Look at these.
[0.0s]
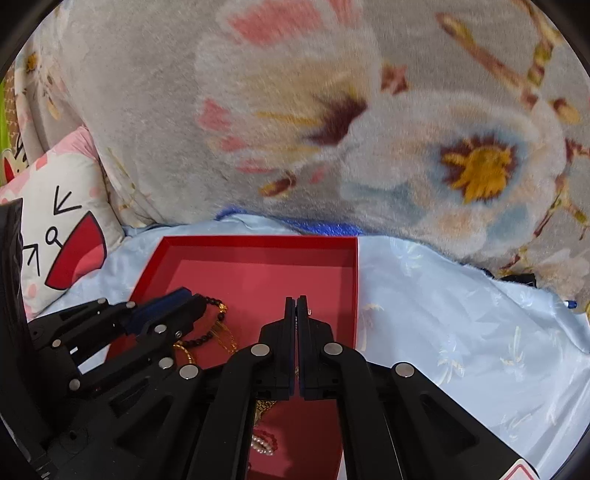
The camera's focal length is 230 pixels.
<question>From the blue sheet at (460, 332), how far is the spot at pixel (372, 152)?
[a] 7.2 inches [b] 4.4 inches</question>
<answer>a</answer>
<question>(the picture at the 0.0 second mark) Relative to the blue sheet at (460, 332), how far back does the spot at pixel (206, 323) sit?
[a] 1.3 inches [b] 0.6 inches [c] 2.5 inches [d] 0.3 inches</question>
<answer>c</answer>
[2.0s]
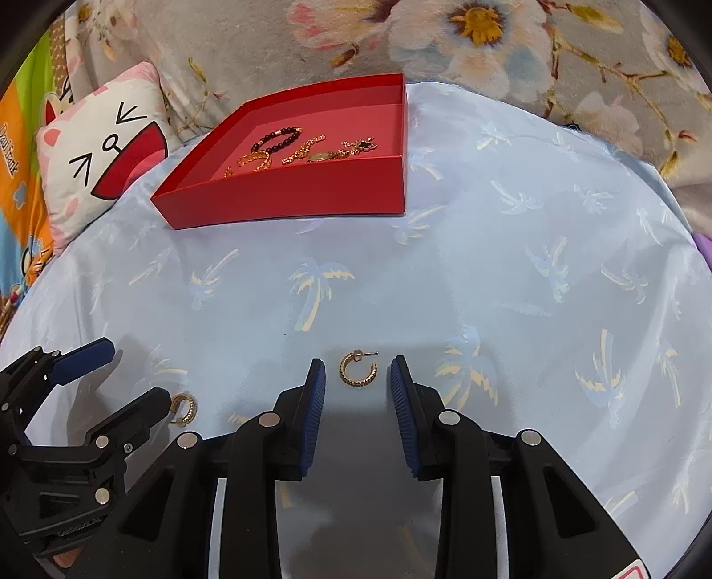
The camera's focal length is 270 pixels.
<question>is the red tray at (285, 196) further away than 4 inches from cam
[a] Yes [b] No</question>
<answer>a</answer>
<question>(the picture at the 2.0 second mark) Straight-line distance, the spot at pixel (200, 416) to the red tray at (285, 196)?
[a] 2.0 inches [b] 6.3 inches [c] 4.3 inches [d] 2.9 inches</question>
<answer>b</answer>
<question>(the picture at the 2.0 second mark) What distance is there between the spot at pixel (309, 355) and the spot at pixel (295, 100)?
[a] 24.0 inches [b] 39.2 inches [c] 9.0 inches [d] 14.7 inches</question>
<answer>d</answer>
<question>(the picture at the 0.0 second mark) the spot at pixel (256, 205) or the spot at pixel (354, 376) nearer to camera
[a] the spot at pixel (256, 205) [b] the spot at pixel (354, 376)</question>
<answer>b</answer>
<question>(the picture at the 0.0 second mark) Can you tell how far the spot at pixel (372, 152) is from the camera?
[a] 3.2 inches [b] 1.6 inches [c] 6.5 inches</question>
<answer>c</answer>
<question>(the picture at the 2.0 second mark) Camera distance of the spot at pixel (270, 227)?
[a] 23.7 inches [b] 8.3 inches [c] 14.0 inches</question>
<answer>b</answer>
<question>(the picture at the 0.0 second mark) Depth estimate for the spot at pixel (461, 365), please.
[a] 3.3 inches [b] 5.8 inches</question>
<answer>b</answer>
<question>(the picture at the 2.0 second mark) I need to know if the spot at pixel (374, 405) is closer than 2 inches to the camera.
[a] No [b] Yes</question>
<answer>a</answer>
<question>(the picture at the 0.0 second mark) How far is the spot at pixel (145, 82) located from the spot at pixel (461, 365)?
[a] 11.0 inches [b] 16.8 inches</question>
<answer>b</answer>
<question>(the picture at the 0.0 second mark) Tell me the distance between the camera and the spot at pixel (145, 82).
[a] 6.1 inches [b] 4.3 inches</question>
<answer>a</answer>
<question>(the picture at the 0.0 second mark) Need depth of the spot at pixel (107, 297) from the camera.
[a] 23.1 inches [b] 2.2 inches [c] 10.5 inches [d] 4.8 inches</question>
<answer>c</answer>
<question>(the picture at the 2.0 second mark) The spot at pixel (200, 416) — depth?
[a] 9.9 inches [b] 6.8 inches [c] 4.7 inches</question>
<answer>c</answer>
